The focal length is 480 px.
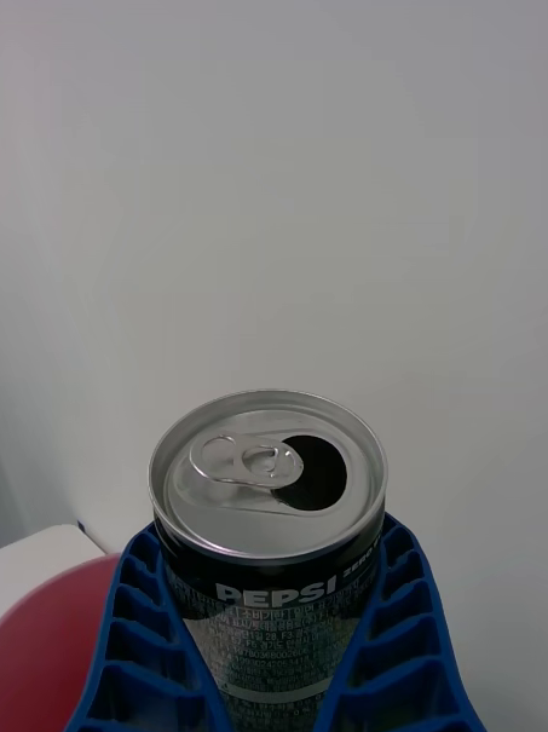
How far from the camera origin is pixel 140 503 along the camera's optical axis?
0.625 meters

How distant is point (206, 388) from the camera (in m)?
0.461

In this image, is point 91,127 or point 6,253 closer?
point 91,127

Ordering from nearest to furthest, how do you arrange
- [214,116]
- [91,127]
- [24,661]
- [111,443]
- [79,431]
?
[24,661]
[214,116]
[91,127]
[111,443]
[79,431]

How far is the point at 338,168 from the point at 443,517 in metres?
0.236

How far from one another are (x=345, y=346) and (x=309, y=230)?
0.278 ft

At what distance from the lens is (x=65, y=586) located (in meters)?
0.354

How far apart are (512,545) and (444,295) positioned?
0.504ft

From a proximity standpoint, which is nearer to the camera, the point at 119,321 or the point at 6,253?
the point at 119,321

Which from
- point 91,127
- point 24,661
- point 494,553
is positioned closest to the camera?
point 494,553

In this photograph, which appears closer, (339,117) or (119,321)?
(339,117)

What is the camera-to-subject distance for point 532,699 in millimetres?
292

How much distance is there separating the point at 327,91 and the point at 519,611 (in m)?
0.342

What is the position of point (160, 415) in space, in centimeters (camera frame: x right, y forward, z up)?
(-12.8, 53.6, -5.6)

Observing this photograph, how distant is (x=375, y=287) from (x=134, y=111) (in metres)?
0.302

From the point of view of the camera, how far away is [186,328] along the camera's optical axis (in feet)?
1.518

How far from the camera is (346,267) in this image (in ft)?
1.045

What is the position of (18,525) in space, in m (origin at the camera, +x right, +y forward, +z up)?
(-0.641, 1.171, -0.402)

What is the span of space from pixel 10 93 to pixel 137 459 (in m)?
0.513

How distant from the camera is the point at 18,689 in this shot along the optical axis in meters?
0.314

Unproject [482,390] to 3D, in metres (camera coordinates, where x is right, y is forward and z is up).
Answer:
(0.119, 0.273, -0.014)

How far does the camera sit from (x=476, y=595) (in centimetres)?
30.4

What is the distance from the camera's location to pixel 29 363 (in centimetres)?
81.5
